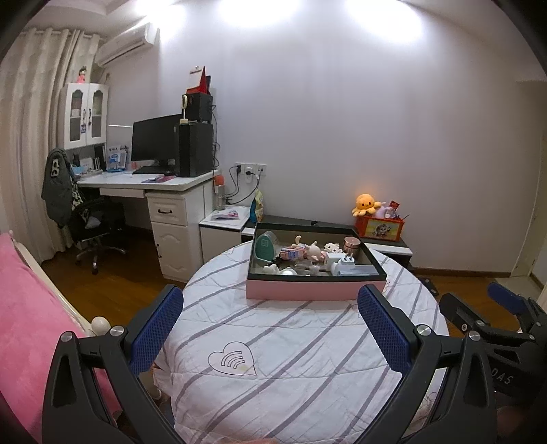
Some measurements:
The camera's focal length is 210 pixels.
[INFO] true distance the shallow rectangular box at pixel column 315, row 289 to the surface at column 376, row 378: 201 millimeters
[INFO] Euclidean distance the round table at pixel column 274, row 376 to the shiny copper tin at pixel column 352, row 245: 366 millimeters
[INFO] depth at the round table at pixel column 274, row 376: 232 millimeters
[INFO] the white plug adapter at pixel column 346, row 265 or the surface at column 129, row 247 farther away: the surface at column 129, row 247
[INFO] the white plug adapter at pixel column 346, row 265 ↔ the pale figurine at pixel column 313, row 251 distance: 111 millimeters
